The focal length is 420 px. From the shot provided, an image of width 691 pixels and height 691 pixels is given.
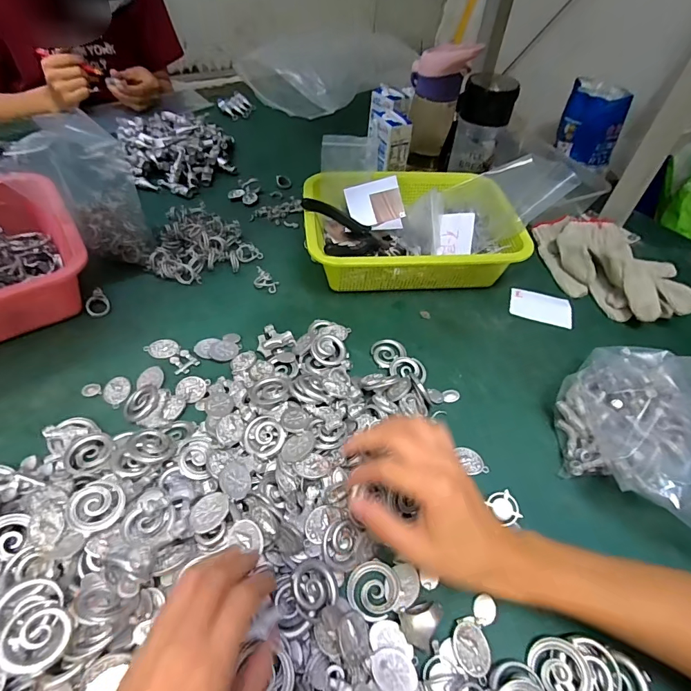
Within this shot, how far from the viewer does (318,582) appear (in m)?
0.31

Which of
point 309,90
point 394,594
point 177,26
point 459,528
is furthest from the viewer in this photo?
point 177,26

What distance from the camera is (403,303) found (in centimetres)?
52.9

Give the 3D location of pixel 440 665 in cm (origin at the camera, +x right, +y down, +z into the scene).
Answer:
(6.5, 22.0, 28.9)

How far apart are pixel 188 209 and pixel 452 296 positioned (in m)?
0.39

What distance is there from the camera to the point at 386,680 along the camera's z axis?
0.914 feet

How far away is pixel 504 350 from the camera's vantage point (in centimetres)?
48.7

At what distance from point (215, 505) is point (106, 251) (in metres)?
0.36

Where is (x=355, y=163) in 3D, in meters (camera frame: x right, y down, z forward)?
(0.013, -0.243, 0.563)

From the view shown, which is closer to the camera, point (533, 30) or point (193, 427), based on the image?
point (193, 427)

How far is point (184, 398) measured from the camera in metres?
0.41

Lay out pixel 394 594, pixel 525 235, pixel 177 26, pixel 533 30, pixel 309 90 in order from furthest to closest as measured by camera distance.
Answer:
1. pixel 533 30
2. pixel 177 26
3. pixel 309 90
4. pixel 525 235
5. pixel 394 594

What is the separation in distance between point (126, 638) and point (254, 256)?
42.2 cm

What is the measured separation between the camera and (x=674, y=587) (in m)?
0.25

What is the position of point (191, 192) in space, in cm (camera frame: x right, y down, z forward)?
(-23.6, -23.5, 64.6)

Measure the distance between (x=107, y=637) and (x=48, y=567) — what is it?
67 mm

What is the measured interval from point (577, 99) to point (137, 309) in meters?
2.15

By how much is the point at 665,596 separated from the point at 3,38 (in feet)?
3.92

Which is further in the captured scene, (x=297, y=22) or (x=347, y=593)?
(x=297, y=22)

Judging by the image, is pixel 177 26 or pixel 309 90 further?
pixel 177 26

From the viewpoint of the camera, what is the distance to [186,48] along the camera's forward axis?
168.1 centimetres

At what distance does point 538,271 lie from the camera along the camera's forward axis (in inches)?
23.13

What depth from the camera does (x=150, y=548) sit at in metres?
0.29
